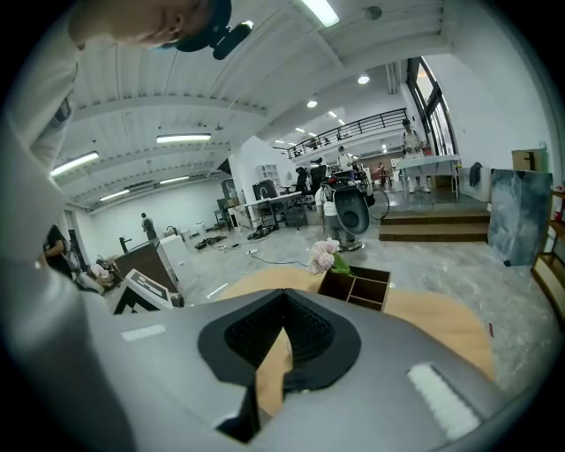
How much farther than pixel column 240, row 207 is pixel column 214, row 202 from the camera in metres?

about 1.14 m

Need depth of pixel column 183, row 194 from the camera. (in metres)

about 4.39 m

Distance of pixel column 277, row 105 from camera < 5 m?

yes

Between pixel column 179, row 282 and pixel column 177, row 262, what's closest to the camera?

pixel column 179, row 282

